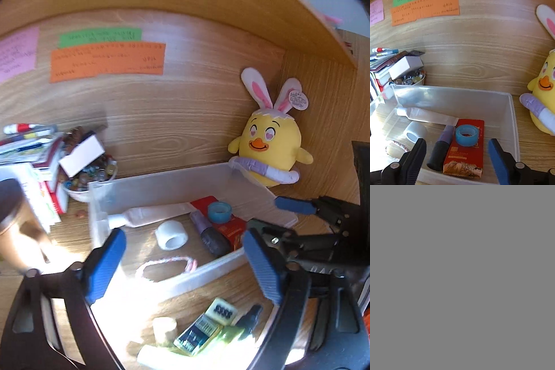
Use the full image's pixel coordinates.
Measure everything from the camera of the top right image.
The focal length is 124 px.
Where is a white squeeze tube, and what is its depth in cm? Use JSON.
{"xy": [426, 116], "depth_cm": 25.8}
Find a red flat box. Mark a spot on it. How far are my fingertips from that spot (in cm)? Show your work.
Where the fingertips would meet: at (457, 144), depth ≈ 12.9 cm
Red flat box: at (466, 151), depth ≈ 17.9 cm
Ahead = object depth - fingertip depth = 17.9 - 12.9 = 5.0 cm
Right of the fingertips ≈ 1.4 cm
Down from the fingertips ≈ 2.5 cm
Distance = √(ahead² + right² + down²) = √(5.0² + 1.4² + 2.5²) = 5.8 cm
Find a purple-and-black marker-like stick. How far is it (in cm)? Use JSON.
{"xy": [441, 147], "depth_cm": 18.4}
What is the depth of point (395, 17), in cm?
25.1
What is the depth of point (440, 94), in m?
0.236
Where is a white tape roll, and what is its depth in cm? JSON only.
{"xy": [414, 131], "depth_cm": 19.6}
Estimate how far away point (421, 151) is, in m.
0.097
